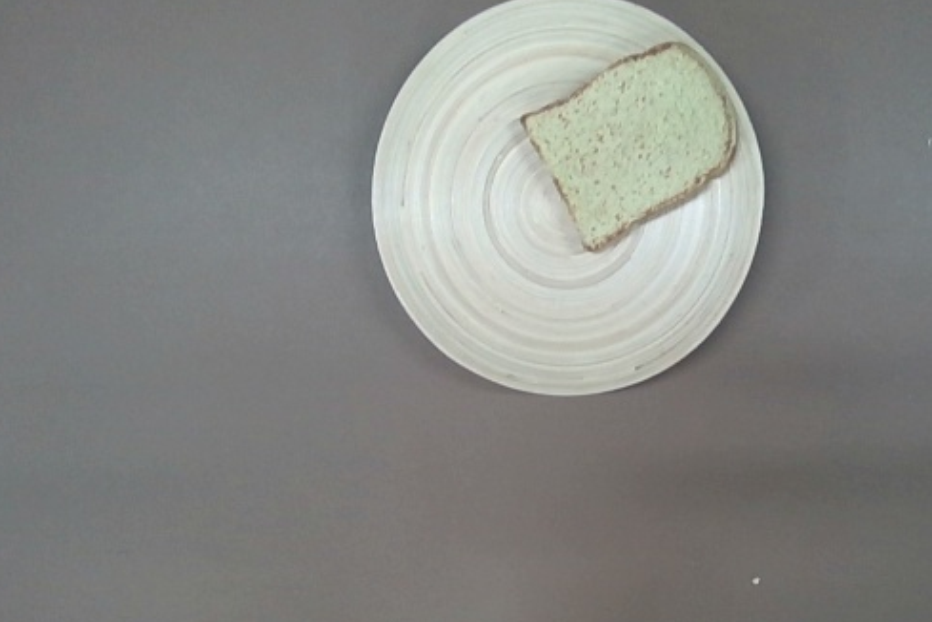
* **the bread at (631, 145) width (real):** 5.5 inches
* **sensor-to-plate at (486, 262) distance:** 23.9 inches
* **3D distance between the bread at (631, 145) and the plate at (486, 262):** 5.8 inches
